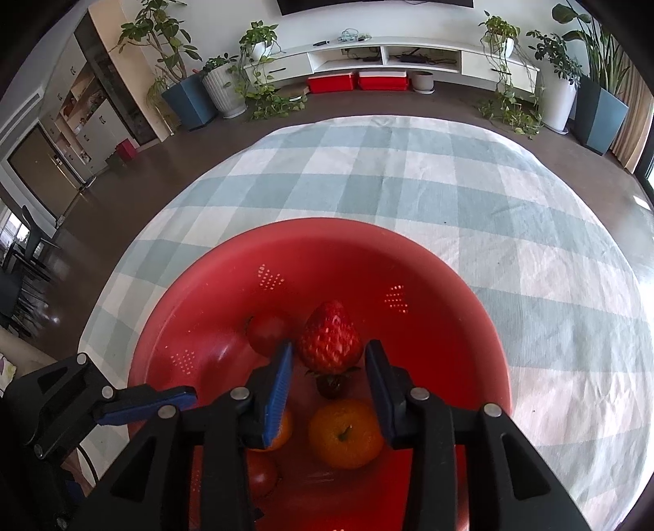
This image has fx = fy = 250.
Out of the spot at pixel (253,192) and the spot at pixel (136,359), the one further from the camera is the spot at pixel (253,192).
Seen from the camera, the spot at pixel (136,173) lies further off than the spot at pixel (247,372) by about 163.0cm.
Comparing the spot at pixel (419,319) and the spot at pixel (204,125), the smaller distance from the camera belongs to the spot at pixel (419,319).
